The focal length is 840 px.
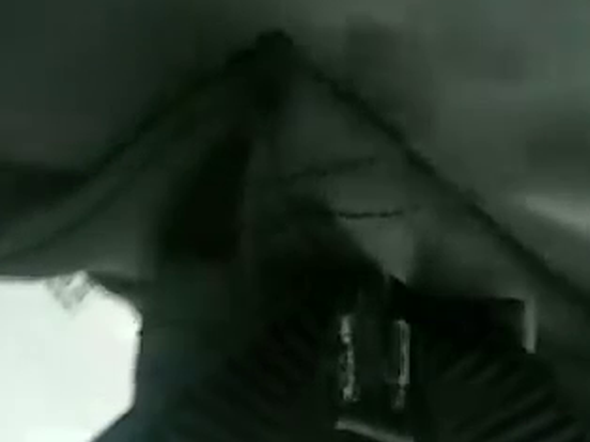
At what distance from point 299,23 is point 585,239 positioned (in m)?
0.06

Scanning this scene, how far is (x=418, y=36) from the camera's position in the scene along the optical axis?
0.437 feet

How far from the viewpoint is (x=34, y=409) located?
201 mm

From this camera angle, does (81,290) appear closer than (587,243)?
No

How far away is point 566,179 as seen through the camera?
0.454 ft

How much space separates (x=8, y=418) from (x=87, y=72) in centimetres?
9.5

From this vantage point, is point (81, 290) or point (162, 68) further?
point (81, 290)

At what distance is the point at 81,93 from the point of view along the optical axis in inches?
5.79

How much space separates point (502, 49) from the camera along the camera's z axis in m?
0.13

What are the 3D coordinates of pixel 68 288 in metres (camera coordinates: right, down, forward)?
(-0.044, 0.013, 0.178)

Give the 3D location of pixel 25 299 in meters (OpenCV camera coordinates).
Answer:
(-0.053, 0.016, 0.182)

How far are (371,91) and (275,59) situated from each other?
1.6 cm

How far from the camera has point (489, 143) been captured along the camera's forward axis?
0.456 feet

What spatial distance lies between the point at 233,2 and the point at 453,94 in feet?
0.12

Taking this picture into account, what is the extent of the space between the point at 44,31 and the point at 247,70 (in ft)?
0.11

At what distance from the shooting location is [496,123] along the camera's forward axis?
13.7cm

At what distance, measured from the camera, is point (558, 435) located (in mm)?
93

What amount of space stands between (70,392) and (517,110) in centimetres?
11.7

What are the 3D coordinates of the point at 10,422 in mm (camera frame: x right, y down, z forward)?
(-62, 45, 205)

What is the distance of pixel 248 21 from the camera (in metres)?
0.14
